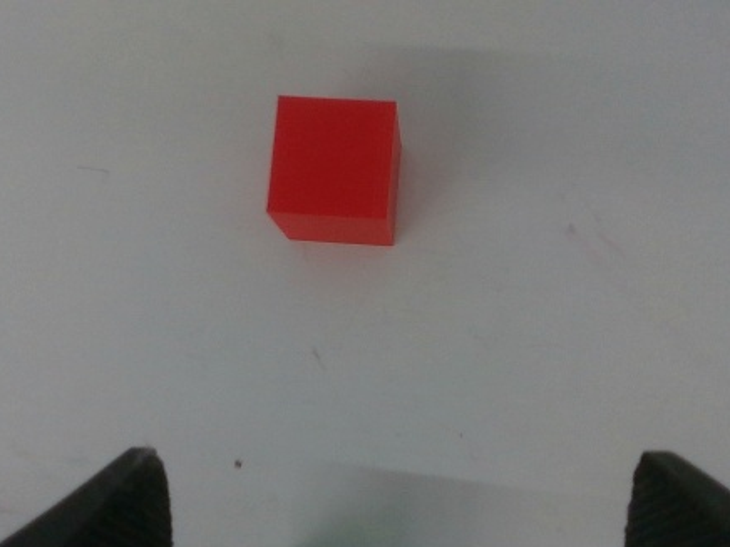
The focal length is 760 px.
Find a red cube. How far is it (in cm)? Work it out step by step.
Position in the image: (334, 178)
Edges: (272, 165), (397, 174)
Apparent size = √((397 - 272)² + (174 - 165)²) = 125 px
Real size ≈ 5.0 cm
Depth = focal length · real size / apparent size = 760 · 5.0 / 125 = 30.4 cm
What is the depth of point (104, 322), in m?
0.356
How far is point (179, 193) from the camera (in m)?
0.362
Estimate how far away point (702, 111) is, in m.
0.346
